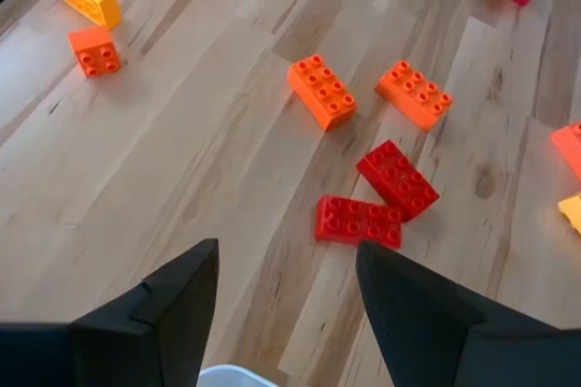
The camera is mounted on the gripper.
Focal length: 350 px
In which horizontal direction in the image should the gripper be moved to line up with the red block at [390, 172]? Right
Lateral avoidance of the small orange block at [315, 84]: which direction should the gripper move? Left
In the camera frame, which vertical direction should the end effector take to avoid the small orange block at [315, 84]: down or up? Down
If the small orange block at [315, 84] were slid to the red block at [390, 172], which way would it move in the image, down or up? Down
